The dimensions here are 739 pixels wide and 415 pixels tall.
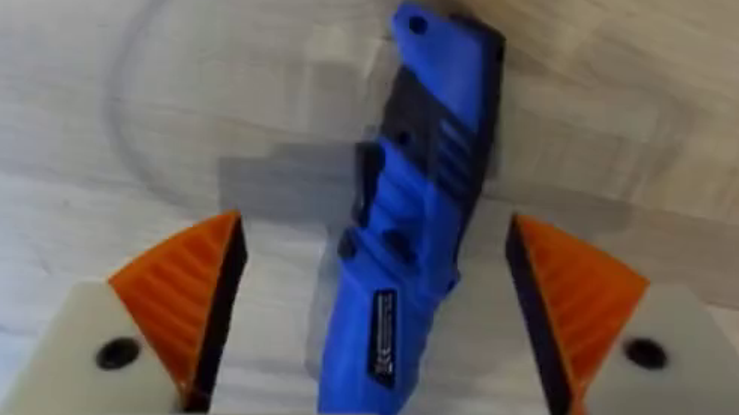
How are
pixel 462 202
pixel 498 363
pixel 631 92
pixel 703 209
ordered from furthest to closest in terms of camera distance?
1. pixel 498 363
2. pixel 703 209
3. pixel 631 92
4. pixel 462 202

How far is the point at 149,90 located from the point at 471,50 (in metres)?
0.14

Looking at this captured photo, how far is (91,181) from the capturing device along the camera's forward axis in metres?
0.25

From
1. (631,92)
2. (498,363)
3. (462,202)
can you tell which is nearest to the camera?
(462,202)

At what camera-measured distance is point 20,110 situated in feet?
0.77

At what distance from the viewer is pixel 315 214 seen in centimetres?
26.0

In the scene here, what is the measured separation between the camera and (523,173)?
0.846 ft

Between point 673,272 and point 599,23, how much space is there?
0.14m

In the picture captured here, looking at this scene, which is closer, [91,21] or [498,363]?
[91,21]

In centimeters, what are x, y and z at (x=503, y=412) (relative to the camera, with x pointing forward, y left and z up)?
(31.4, -7.7, -11.8)

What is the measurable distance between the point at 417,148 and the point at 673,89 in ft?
0.41

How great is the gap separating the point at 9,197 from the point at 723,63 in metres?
0.32

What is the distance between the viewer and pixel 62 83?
0.23 meters

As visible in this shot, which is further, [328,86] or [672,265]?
[672,265]

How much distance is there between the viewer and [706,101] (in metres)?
0.25

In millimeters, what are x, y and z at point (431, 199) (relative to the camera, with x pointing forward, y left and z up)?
(218, -24, 3)

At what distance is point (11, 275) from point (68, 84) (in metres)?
0.10

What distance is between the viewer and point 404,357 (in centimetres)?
24.2

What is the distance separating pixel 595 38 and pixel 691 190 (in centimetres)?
9.2

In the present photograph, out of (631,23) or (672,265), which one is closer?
(631,23)

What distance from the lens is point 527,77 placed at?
0.790 ft

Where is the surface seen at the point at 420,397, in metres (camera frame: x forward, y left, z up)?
(0.308, -0.029, -0.107)

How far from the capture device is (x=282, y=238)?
264 mm
